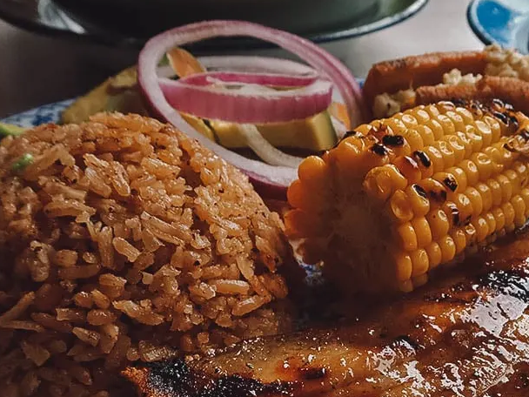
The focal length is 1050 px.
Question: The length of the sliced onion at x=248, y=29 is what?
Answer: Somewhere around 0.077 metres.

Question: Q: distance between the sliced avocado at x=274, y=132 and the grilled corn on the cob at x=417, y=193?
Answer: I'd say 0.089 metres.

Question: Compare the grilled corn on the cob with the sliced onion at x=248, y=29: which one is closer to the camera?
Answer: The grilled corn on the cob is nearer.

